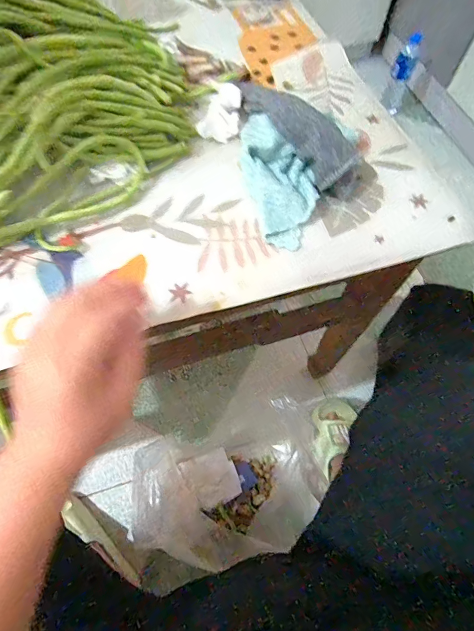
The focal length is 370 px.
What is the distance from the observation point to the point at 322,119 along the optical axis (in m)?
0.36

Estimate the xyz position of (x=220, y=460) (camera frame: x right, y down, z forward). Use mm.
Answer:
(-33, 286, 730)

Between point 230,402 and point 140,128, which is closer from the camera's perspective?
point 140,128

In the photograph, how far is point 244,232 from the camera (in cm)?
36.5

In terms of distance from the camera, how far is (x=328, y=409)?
2.551ft

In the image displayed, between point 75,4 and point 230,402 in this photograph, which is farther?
point 230,402

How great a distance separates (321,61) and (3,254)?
470mm

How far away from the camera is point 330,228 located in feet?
1.23

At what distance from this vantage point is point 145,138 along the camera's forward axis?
1.277ft

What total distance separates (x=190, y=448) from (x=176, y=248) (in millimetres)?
502

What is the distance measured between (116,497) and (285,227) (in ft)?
2.13

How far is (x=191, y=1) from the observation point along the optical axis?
0.57m

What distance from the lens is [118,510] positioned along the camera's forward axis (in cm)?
72.7

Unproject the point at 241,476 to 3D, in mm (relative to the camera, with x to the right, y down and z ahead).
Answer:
(9, 314, 721)

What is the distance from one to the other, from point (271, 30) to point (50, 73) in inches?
13.54

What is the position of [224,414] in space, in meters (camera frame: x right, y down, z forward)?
(-0.026, 0.210, 0.782)

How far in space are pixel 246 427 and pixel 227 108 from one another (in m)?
0.59

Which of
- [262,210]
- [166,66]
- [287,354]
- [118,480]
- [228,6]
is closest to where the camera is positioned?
[262,210]

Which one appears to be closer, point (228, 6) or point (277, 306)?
point (277, 306)

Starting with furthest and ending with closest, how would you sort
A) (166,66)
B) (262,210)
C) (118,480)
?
(118,480) > (166,66) > (262,210)

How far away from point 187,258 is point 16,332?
158 millimetres

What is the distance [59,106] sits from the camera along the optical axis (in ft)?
1.11

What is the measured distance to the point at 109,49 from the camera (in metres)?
0.40
